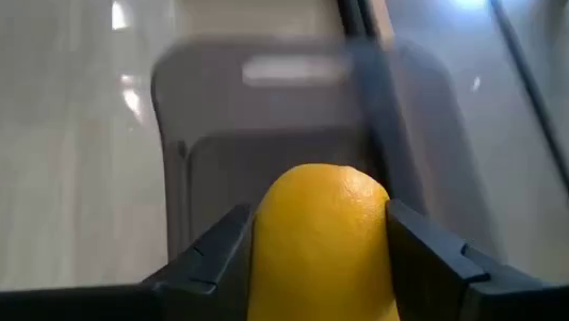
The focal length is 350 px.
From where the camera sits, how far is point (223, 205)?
20.2 cm

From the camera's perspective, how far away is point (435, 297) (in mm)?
72

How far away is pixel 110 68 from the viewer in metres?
0.217

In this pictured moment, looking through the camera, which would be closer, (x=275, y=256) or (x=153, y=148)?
(x=275, y=256)

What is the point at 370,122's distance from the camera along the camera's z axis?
0.232m

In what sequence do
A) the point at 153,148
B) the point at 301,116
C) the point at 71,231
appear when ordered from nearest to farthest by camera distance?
the point at 71,231 → the point at 153,148 → the point at 301,116

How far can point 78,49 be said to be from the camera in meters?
0.217

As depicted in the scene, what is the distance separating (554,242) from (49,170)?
1.161ft

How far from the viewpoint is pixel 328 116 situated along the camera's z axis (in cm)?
23.5

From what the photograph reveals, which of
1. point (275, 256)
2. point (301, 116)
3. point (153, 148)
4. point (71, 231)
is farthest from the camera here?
point (301, 116)

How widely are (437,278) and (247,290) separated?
0.043m

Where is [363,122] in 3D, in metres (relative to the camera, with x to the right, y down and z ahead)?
(0.055, -0.026, 0.237)

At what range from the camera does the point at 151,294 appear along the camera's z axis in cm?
3.8

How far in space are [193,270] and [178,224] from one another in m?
0.138

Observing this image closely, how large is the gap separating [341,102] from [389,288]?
169mm

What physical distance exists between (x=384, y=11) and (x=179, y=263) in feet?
0.831

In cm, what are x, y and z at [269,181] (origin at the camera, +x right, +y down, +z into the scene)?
(-0.9, 1.3, 21.2)

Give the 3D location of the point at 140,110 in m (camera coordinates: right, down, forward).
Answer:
(-0.088, -0.030, 0.212)

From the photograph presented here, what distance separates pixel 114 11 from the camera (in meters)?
0.232

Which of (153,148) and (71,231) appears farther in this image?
(153,148)

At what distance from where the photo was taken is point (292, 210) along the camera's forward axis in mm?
92

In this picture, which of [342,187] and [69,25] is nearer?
[342,187]
